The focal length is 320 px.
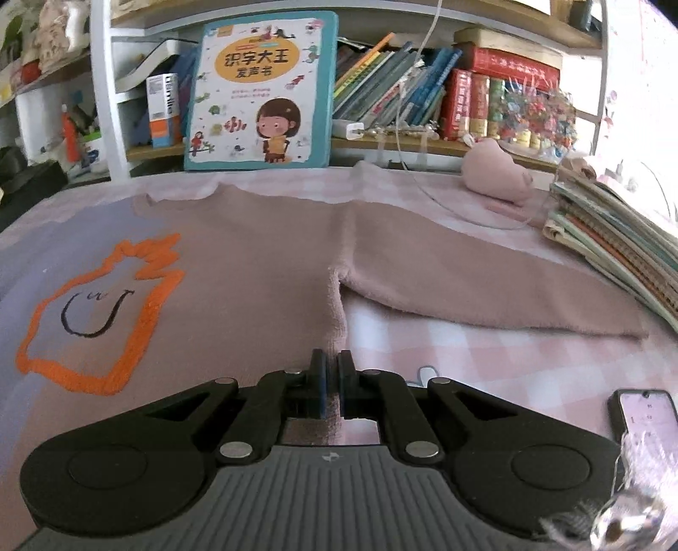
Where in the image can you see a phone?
(643, 417)

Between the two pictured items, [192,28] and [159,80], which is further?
[192,28]

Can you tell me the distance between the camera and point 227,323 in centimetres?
17.7

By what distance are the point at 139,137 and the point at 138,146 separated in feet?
0.071

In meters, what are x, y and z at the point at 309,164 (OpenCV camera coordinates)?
(-0.029, -0.179, 0.454)

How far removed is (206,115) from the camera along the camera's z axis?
0.446 metres

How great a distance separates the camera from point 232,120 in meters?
0.445

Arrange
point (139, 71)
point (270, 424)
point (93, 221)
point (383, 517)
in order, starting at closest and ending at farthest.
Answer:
point (383, 517), point (270, 424), point (93, 221), point (139, 71)

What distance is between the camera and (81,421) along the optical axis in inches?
4.87

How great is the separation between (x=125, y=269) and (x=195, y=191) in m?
0.198

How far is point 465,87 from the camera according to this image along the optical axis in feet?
1.489

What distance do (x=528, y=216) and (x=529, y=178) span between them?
57mm

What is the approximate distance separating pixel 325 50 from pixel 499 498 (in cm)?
53.7

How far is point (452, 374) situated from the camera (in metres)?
0.167

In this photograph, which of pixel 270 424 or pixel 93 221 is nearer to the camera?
pixel 270 424

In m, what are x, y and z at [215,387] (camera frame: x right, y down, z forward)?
(-0.032, 0.029, 0.082)

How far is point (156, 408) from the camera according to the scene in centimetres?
6.7

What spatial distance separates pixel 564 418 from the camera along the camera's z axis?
134mm
